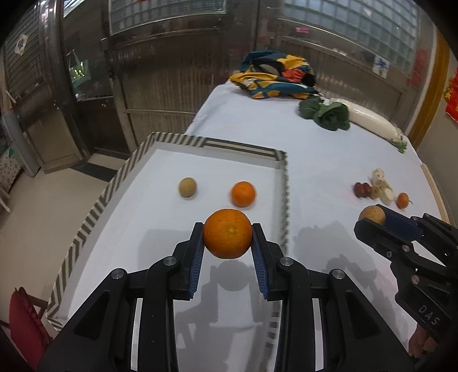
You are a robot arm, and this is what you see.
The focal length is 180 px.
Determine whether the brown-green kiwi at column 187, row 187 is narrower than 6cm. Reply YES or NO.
YES
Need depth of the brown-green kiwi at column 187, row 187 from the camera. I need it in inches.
8.8in
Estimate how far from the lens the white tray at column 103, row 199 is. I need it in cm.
18.8cm
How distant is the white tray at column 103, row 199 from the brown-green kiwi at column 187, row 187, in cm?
11.6cm
